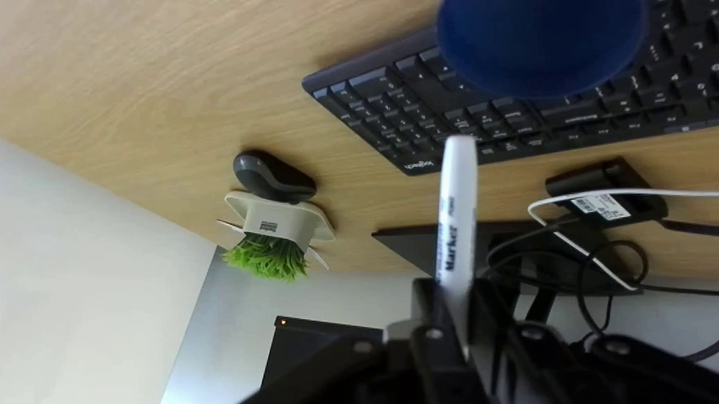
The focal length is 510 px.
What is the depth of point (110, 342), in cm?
96.0
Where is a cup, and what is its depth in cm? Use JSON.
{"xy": [542, 48], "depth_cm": 22.1}
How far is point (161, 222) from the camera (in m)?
1.022
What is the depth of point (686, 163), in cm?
38.9
